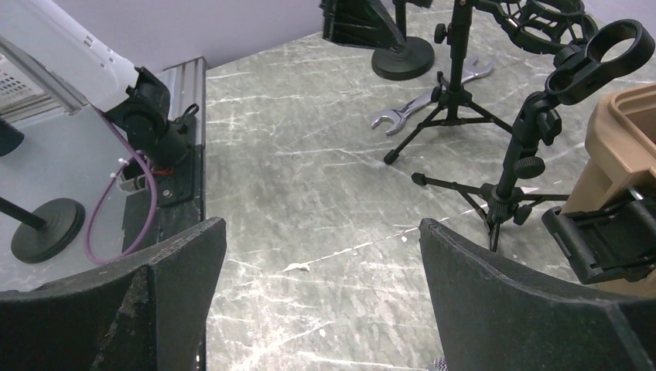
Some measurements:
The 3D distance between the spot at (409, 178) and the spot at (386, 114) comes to 12.5 centimeters.
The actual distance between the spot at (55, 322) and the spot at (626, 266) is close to 29.4 centimeters.
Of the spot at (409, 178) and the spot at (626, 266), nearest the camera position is the spot at (626, 266).
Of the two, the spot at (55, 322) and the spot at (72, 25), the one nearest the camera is the spot at (55, 322).
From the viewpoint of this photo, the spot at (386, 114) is 52.5 centimeters away.
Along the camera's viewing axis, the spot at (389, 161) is 47.1 centimeters out.
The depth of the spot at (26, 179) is 62.1 centimeters.
